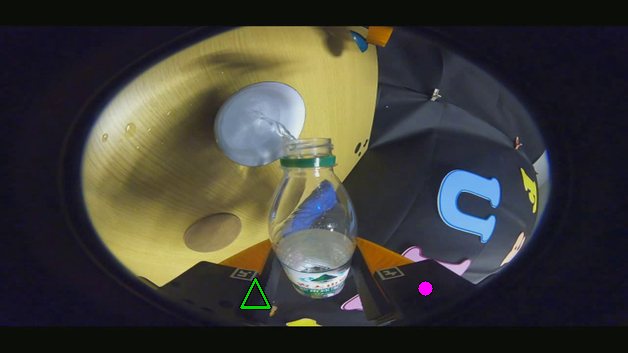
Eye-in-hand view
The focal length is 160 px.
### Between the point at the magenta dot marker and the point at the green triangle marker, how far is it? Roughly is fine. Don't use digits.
Three inches.

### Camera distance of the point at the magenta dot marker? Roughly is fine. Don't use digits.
Two inches.

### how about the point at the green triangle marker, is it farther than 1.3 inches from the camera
Yes.

